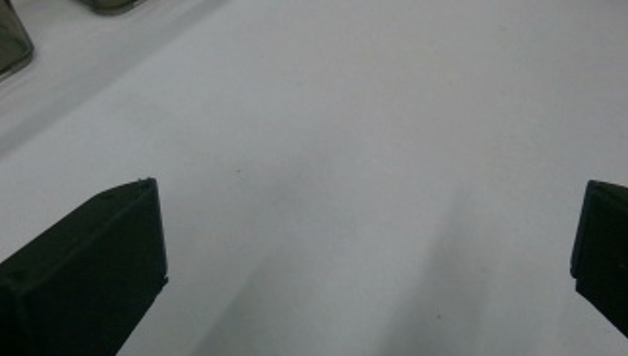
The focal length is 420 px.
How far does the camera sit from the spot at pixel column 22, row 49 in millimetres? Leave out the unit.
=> 166
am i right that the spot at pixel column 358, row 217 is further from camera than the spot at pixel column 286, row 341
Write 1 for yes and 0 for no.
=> 1
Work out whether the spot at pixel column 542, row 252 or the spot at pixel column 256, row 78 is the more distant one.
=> spot at pixel column 256, row 78
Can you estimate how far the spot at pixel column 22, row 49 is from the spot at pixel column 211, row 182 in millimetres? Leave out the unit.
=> 96
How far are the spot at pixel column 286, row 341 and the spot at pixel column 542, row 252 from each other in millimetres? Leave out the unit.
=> 93
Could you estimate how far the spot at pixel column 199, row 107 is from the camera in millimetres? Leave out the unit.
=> 166
